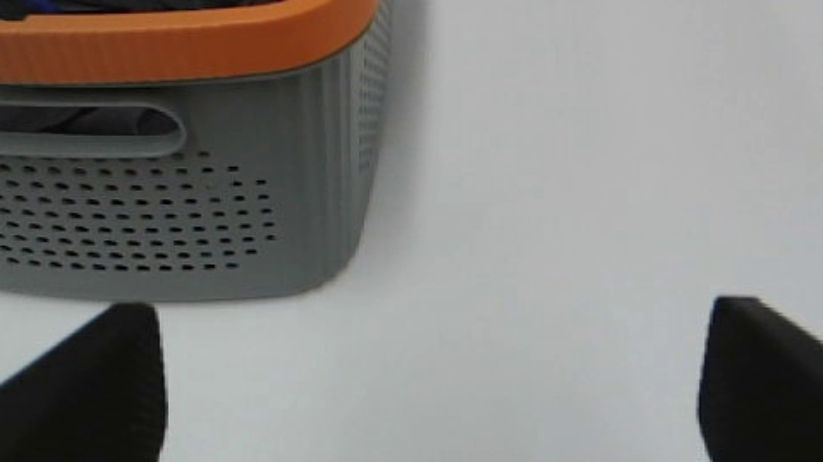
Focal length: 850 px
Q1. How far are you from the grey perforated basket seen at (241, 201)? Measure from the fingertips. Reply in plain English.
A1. It measures 26.5 centimetres.

